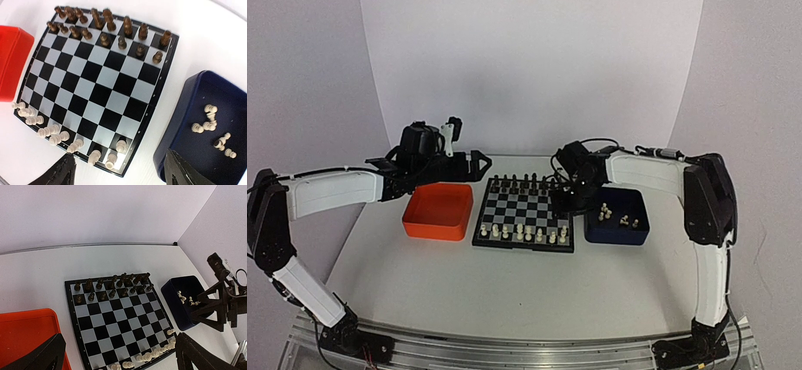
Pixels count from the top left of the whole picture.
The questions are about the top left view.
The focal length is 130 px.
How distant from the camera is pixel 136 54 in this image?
0.725ft

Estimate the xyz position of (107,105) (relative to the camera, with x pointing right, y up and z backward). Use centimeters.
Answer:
(-2.3, -2.2, -22.0)

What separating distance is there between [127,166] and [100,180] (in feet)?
0.232

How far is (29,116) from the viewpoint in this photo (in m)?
0.233

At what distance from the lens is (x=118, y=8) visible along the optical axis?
25.1cm

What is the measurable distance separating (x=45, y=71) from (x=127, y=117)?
18.5cm

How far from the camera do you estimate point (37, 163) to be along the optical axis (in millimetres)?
241

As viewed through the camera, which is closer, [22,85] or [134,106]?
[134,106]

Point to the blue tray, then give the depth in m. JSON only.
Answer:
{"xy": [182, 127], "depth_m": 0.166}

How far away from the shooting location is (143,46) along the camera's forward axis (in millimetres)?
199

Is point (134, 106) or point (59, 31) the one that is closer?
point (134, 106)

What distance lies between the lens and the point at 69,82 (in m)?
0.230

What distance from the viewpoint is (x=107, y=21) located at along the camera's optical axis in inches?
7.91

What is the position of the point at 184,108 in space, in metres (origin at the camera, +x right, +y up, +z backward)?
(0.093, -0.024, -0.180)

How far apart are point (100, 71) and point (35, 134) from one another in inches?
8.04

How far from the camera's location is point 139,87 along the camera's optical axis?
0.217 metres

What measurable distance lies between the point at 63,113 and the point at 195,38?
0.986 ft

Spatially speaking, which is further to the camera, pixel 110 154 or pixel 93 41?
pixel 93 41
